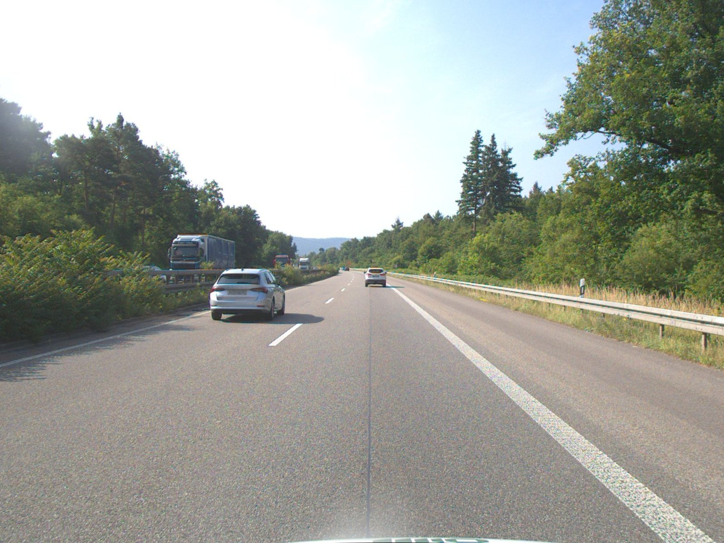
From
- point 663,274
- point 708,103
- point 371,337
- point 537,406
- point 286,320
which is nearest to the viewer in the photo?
point 537,406

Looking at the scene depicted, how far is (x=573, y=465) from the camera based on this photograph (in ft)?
19.4

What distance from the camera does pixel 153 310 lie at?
859 inches

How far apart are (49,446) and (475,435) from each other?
383 centimetres

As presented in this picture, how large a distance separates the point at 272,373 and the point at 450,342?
19.4 ft

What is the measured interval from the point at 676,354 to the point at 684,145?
20306 millimetres

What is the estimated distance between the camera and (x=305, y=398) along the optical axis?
881cm

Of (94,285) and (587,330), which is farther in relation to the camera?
(587,330)

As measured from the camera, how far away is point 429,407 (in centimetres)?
836

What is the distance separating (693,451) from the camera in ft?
20.7

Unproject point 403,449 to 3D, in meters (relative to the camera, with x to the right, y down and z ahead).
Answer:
(0.36, 1.48, 6.38)

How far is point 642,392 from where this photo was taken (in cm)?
947

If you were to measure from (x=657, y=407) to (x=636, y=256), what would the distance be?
137 feet

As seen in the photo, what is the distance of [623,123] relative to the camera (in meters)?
33.1

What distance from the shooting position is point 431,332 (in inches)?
727

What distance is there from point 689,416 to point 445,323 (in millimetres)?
13556

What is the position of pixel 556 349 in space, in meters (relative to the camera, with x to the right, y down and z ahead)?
(3.92, 1.50, 14.58)

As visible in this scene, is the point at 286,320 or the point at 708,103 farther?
the point at 708,103

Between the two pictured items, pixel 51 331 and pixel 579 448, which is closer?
pixel 579 448

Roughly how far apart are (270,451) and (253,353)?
7.26m

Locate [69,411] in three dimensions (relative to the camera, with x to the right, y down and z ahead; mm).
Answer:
(-3135, 1430, 7995)

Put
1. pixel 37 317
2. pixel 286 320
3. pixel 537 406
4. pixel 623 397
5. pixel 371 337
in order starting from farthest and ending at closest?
pixel 286 320, pixel 371 337, pixel 37 317, pixel 623 397, pixel 537 406

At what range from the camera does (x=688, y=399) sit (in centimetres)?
890
